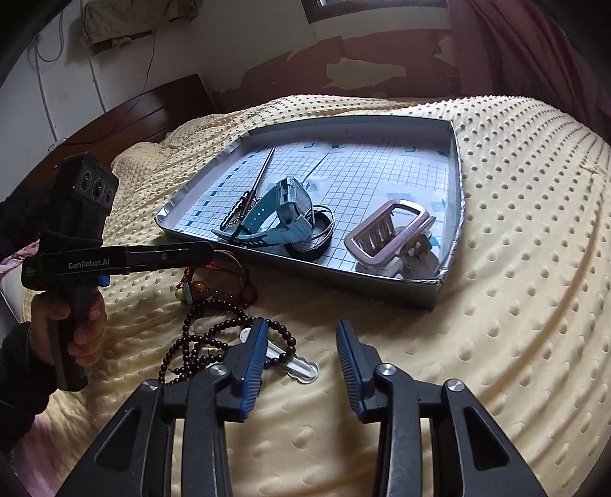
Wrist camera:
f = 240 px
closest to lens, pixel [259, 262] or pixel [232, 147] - Pixel [259, 262]
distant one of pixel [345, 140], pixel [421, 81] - Pixel [421, 81]
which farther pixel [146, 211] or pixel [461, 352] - Pixel [146, 211]
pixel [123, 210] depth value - 39 cm
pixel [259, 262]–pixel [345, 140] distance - 23 cm
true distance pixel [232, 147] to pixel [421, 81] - 86 cm
